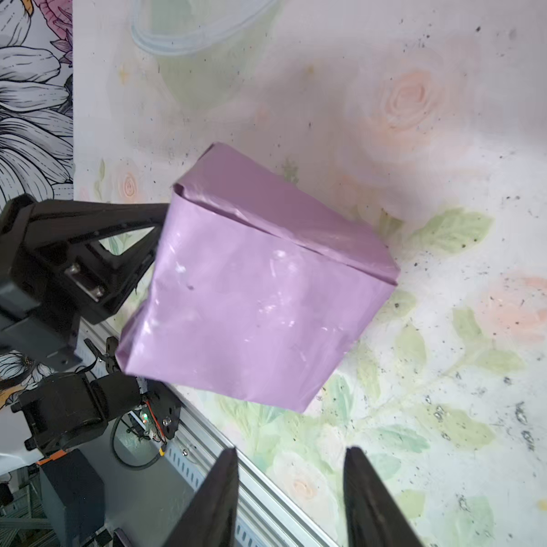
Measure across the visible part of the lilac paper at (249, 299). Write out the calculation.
Actual span ≈ 11.2 cm
Endpoints: (157, 247), (344, 354)
Span in pixels = √((344 − 157)² + (354 − 247)²) = 215 px
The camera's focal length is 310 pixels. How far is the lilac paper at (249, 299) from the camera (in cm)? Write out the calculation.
Depth = focal length × actual span ÷ span in pixels = 310 × 11.2 ÷ 215 = 16.1 cm
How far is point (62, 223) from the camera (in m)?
0.175
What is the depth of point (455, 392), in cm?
22.9
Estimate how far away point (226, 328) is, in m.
0.164
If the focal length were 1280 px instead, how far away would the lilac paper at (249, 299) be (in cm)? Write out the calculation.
Depth = focal length × actual span ÷ span in pixels = 1280 × 11.2 ÷ 215 = 66.7 cm
